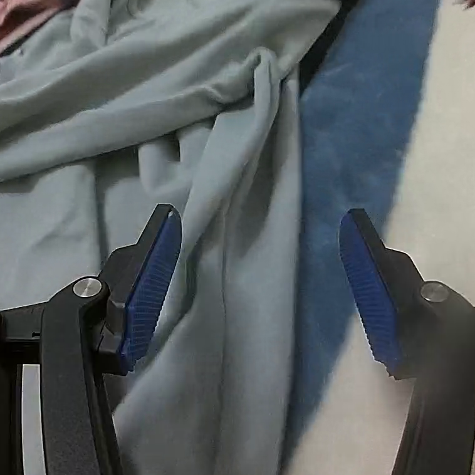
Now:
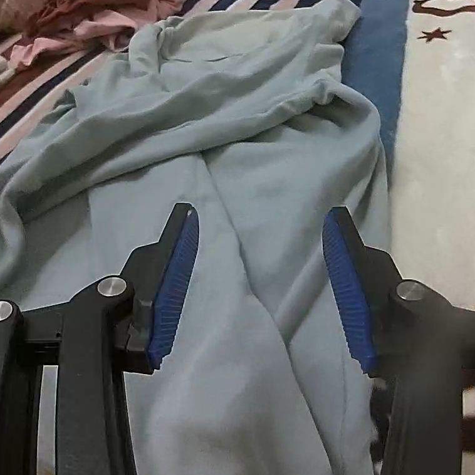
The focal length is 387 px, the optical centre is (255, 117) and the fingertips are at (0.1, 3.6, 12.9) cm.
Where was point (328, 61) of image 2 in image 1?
[301, 25]
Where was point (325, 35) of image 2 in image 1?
out of view
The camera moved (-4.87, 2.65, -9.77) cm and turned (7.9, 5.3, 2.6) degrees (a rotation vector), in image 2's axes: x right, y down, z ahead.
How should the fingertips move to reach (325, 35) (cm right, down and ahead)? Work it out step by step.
In image 1: out of view, so can't triangulate
Depth ≈ 36.2 cm
Right of the camera ≈ 6.7 cm
Down from the camera ≈ -7.9 cm
From the fingertips = (right, down, depth) - fingertips = (6.7, -7.9, 36.2) - (0.1, 3.6, 12.9) = (6.6, -11.5, 23.3) cm
Between the fingers? no
